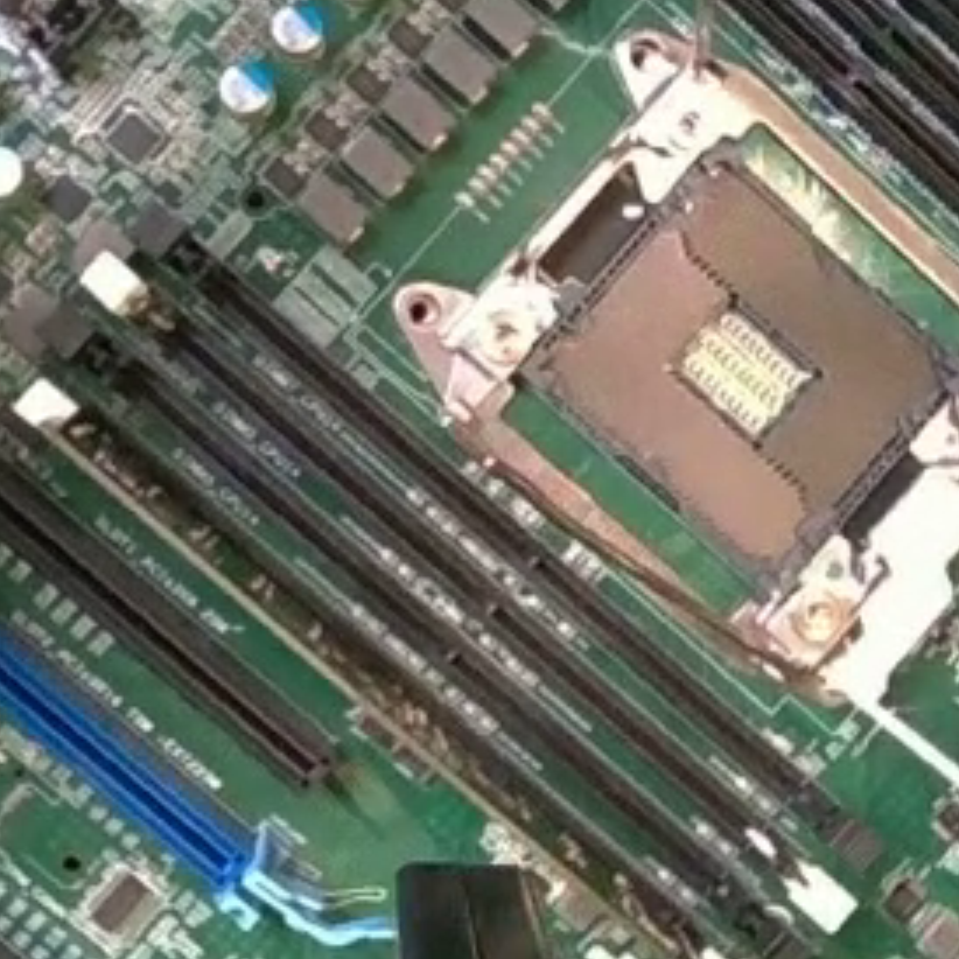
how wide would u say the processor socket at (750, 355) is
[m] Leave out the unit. 0.059
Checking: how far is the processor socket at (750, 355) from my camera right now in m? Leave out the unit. 0.233
